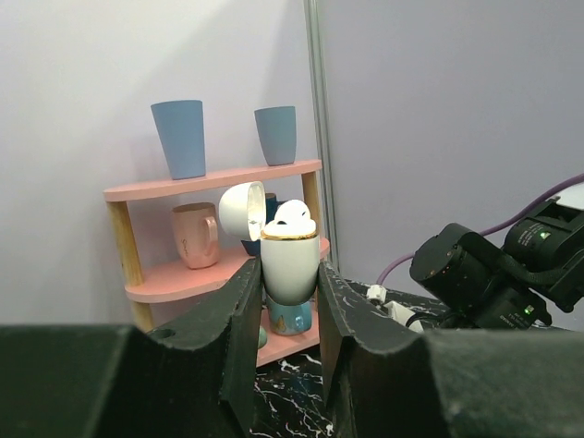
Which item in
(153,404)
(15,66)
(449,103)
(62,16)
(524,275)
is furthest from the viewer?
(449,103)

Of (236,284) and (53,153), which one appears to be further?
(53,153)

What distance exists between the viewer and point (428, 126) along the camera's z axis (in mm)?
831

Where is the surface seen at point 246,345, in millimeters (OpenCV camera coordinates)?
(-12, 32, 91)

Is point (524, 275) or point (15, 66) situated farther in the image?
point (15, 66)

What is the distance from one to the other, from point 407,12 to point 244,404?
3.015 feet

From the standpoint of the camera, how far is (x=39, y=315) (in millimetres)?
597

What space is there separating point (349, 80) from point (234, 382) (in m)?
0.983

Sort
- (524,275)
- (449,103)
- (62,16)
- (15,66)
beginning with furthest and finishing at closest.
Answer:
(449,103), (62,16), (15,66), (524,275)

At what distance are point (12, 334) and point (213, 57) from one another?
0.858m

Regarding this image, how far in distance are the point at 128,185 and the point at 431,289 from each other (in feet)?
1.749

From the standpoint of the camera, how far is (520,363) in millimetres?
32

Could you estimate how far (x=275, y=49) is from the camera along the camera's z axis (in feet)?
3.009

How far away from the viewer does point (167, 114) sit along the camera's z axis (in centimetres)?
59.0

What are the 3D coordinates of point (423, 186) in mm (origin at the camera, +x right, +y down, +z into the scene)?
(320, -80, 874)

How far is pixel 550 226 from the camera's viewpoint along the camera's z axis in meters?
0.323

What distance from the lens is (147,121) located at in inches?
27.73

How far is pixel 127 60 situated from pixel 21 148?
0.801ft

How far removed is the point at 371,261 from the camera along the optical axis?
3.392 feet

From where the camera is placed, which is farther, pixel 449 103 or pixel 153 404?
pixel 449 103

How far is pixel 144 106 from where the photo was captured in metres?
0.698

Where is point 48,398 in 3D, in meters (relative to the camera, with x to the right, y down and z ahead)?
(-0.020, 0.015, 0.030)

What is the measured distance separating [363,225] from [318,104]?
1.210 ft
